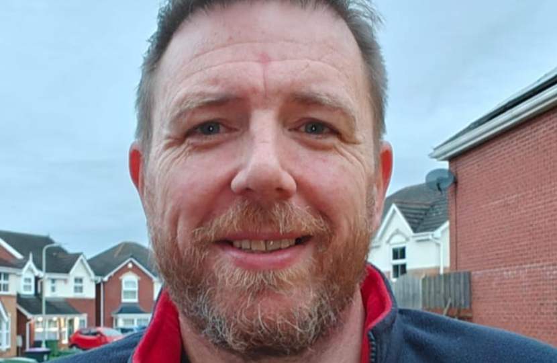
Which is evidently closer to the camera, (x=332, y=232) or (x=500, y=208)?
(x=332, y=232)

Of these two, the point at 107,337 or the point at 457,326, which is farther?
the point at 107,337

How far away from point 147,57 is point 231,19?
43 centimetres

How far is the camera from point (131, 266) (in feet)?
172

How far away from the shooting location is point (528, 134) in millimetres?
12625

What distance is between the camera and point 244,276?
5.94ft

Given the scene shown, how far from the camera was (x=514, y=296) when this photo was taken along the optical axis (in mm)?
13188

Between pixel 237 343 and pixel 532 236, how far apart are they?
38.5ft

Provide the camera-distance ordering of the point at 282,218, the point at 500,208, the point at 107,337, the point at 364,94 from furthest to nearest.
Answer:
1. the point at 107,337
2. the point at 500,208
3. the point at 364,94
4. the point at 282,218

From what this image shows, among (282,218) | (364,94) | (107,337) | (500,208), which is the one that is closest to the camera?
(282,218)

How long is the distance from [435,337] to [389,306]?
21 cm

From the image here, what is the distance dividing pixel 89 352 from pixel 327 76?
1.39 m

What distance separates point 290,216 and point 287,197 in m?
0.05

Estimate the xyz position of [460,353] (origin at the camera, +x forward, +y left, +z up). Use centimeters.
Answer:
(219, -60, -56)

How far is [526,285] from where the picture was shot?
12688 millimetres

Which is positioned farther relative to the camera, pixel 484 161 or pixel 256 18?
pixel 484 161

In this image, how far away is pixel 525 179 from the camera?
41.9 feet

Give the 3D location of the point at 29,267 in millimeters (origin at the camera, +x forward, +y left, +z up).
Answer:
(41688, 15504, -5363)

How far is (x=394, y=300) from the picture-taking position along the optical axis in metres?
2.30

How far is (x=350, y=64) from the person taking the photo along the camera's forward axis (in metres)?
2.15

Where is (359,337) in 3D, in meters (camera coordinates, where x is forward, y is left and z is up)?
(2.18, -0.26, -0.51)

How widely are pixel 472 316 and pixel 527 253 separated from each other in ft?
8.81

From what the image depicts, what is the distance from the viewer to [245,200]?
5.98ft
